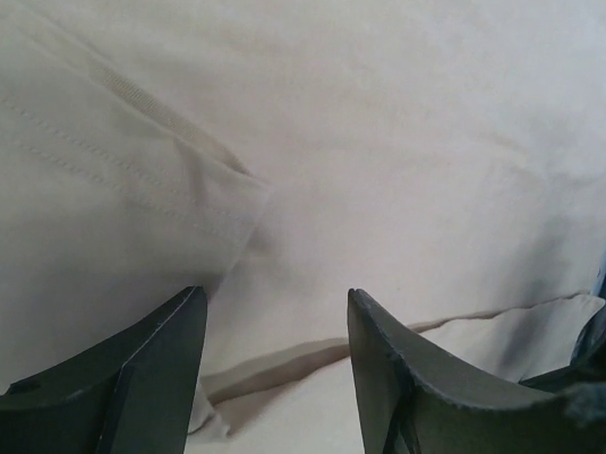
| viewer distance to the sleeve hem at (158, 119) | 13.6 cm |
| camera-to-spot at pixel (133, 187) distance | 13.7 cm |
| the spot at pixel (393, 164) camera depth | 20.6 cm |
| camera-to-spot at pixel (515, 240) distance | 30.2 cm |
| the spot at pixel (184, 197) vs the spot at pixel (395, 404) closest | the spot at pixel (395, 404) |
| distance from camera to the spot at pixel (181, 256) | 15.3 cm |
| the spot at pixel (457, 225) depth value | 25.3 cm |
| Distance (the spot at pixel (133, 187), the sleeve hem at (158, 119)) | 2.2 cm |
